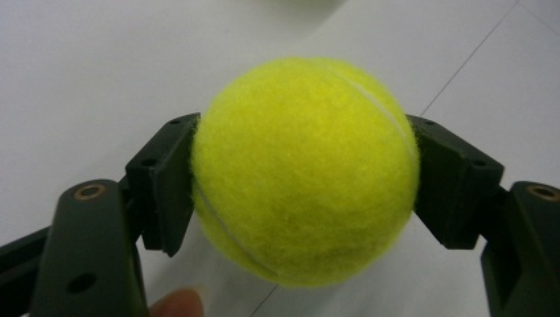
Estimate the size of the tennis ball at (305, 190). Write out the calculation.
Actual span ≈ 6.6 cm
Edges: (305, 60), (305, 285)
Apparent span = 285 - 60 = 225 px
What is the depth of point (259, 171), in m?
0.076
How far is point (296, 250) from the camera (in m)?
0.077
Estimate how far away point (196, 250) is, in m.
0.111
